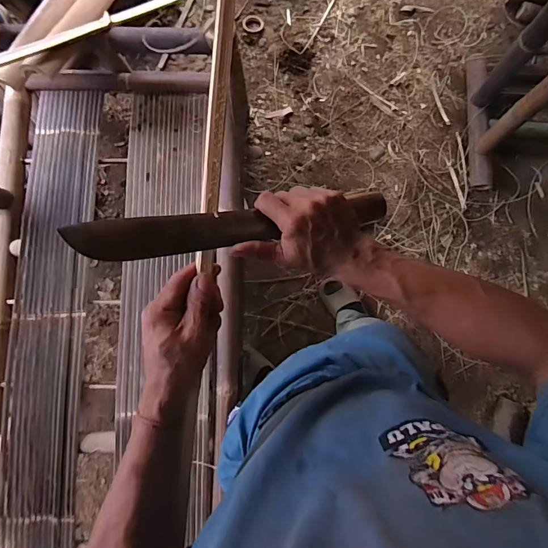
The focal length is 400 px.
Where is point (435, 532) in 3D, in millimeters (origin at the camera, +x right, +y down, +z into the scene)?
(96, 152, 246)

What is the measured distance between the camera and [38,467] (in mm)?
1094

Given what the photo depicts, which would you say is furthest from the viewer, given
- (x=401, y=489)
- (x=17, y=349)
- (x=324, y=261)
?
(x=17, y=349)

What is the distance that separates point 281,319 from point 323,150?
0.638m

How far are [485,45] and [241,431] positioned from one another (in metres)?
1.613

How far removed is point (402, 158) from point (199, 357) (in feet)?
4.161

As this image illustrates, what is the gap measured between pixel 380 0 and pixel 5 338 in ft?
5.550

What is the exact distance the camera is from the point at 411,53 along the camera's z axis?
55.97 inches

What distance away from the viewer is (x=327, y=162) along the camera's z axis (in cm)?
144.1

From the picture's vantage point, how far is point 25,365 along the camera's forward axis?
1099 mm

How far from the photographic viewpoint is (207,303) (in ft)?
1.309

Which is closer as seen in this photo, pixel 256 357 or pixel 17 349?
pixel 17 349

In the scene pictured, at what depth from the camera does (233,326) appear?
1145 mm

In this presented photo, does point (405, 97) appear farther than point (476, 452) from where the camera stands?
Yes

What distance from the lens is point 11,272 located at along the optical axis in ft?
3.647

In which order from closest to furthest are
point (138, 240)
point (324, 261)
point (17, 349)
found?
1. point (138, 240)
2. point (324, 261)
3. point (17, 349)

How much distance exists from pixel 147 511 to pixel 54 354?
85.4 centimetres

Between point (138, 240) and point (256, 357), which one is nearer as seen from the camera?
point (138, 240)

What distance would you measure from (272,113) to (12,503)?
4.583 ft

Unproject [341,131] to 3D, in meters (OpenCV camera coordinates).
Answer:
(0.253, -0.535, 1.432)

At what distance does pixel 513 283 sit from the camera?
1385 millimetres

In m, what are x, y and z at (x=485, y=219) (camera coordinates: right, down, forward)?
(0.775, -0.201, 1.410)

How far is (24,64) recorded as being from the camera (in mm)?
908
